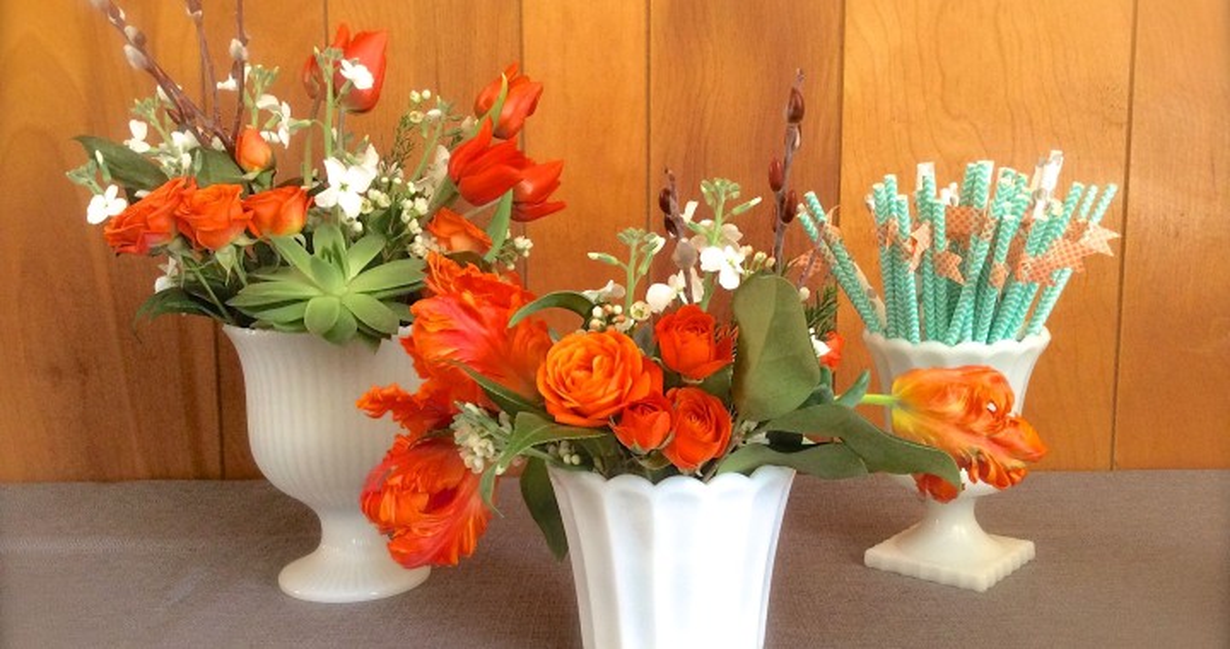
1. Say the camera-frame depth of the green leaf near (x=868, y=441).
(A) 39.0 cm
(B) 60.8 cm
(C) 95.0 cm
(C)
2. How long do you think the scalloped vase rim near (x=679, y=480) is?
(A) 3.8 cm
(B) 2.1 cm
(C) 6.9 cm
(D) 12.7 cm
(D)
